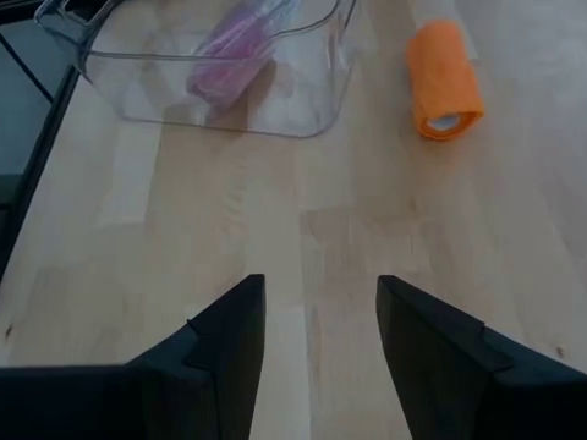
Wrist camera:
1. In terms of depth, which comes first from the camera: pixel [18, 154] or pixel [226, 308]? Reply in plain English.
Pixel [226, 308] is closer to the camera.
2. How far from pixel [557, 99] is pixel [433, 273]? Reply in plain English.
About 0.190 meters, straight-line.
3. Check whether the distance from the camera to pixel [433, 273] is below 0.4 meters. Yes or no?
yes
